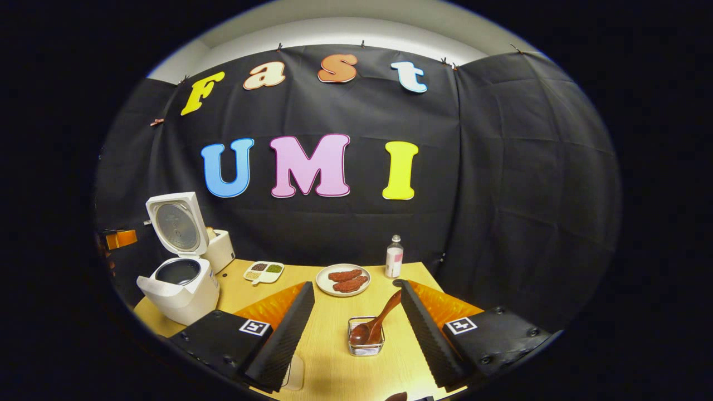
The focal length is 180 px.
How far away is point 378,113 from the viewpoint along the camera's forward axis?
0.733 metres

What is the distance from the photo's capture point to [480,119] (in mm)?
688

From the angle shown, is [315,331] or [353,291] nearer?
[315,331]

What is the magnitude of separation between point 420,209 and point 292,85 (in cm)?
95.9

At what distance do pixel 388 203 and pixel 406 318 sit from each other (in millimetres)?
568

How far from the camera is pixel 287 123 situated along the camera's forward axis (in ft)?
2.213

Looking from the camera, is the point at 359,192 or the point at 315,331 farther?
the point at 359,192

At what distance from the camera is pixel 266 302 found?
0.311ft

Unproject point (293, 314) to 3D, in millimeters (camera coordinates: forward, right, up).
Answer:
(86, -41, -79)

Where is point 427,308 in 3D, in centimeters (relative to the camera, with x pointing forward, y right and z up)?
(9.2, 4.6, -7.8)

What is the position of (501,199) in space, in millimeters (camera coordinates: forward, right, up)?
(611, 654, 26)

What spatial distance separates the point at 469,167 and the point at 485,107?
1.411 feet

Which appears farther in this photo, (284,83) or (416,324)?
(284,83)

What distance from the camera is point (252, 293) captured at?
466mm

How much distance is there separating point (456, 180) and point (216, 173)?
4.124ft

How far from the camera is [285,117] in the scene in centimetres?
66.6

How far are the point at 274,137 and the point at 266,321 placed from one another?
0.810 m

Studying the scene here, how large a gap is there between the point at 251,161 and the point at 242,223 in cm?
33.9

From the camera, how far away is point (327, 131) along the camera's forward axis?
0.714 meters

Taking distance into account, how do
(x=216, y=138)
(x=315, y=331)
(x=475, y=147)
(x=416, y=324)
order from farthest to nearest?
(x=475, y=147) → (x=216, y=138) → (x=315, y=331) → (x=416, y=324)

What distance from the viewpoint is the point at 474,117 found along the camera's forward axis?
722 mm

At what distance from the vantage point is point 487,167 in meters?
0.685

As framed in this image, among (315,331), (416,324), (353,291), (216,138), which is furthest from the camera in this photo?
(216,138)
